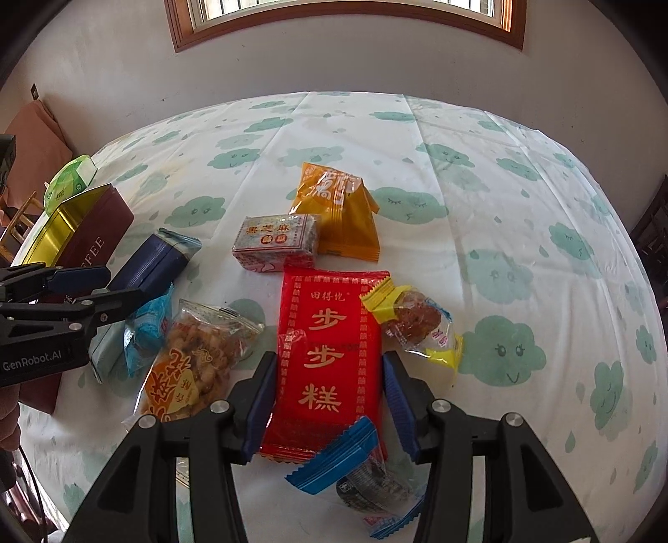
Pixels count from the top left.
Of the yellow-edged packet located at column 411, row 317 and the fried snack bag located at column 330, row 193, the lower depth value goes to the yellow-edged packet.
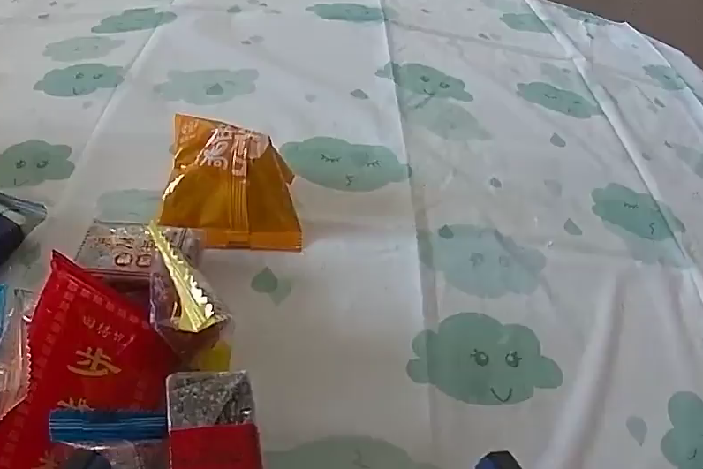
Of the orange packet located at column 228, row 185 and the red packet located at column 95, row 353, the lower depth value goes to the red packet.
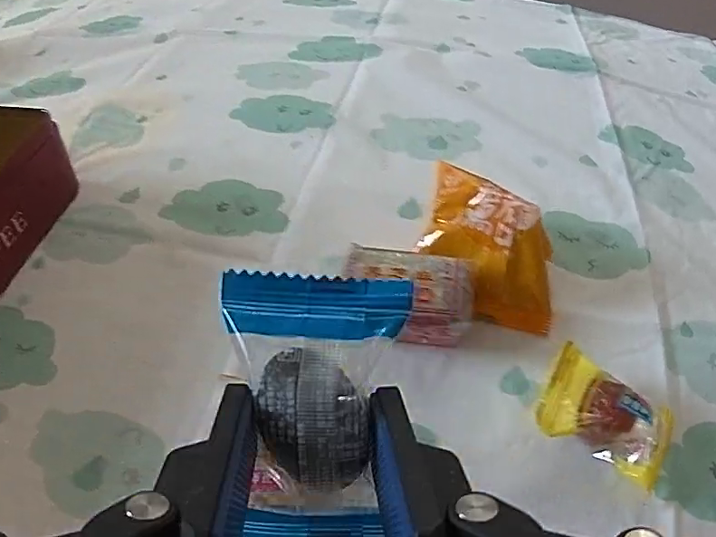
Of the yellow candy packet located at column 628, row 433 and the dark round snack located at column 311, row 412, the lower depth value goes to the dark round snack.
